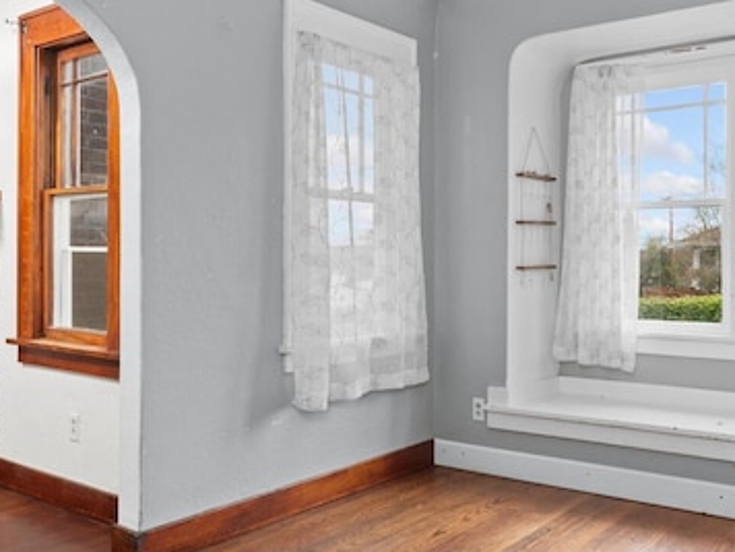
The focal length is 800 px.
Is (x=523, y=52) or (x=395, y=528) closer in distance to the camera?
(x=395, y=528)

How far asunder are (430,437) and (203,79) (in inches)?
84.8

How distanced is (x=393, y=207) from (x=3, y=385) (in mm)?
2105

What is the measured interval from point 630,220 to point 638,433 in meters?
1.17

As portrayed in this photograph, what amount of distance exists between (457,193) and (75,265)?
189 centimetres

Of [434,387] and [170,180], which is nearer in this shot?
[170,180]

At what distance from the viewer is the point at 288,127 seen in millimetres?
3470

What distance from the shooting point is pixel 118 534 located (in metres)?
2.99

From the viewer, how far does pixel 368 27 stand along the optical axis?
3.86 meters

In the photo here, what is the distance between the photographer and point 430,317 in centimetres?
428

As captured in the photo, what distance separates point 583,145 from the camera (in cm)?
421

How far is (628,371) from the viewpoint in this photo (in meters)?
4.07

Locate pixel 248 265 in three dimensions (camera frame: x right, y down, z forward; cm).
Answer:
(-47, -4, 335)

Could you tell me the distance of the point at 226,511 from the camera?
3213 mm

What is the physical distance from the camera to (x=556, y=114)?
439 centimetres

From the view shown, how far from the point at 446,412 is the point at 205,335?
1.57 metres

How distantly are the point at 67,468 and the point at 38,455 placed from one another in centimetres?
25

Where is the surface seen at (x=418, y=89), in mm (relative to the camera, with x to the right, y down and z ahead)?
(262, -927, 4093)

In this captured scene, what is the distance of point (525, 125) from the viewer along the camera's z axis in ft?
13.7

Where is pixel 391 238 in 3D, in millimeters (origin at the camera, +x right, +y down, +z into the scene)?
(119, -175, 3858)

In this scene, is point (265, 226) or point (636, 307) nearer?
point (265, 226)
